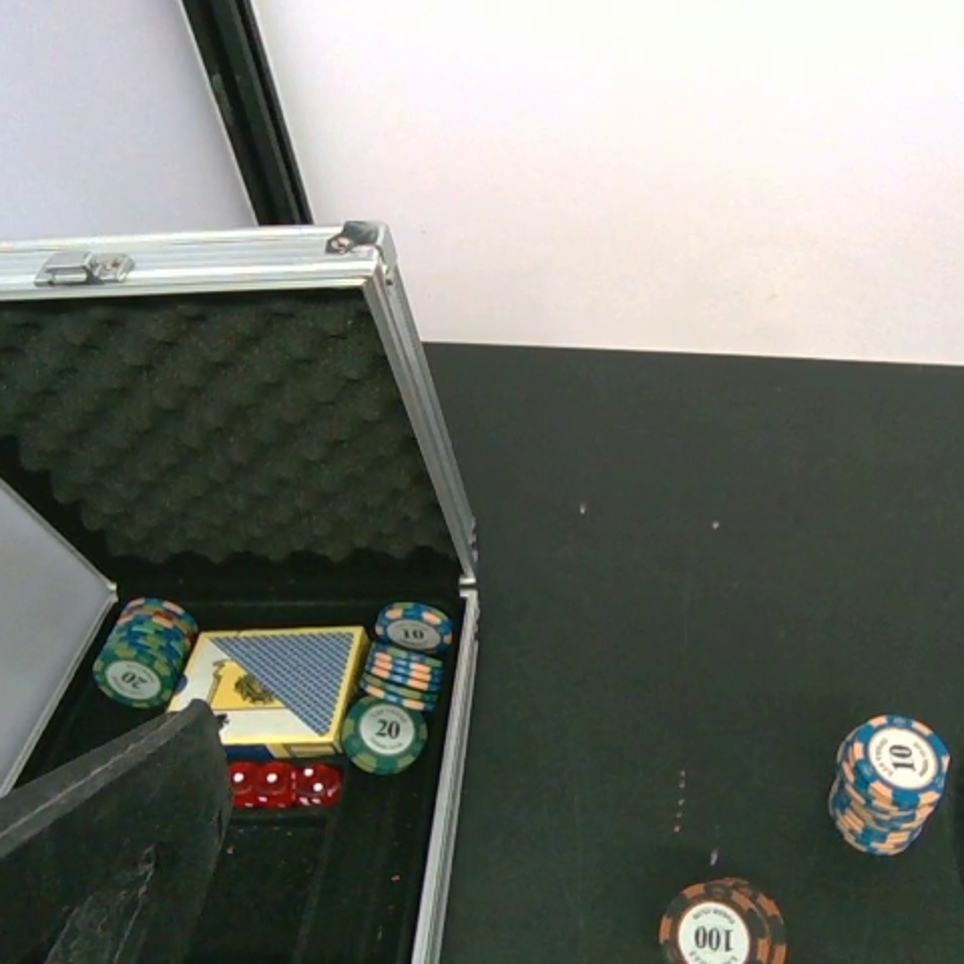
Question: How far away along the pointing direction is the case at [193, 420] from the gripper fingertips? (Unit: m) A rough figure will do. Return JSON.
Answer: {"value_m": 0.24}

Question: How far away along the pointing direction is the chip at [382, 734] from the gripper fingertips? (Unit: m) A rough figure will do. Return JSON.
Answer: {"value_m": 0.21}

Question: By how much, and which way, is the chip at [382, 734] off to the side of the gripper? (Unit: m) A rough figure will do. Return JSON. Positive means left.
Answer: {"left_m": 0.10}

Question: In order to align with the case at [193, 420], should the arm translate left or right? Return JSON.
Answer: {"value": "left"}

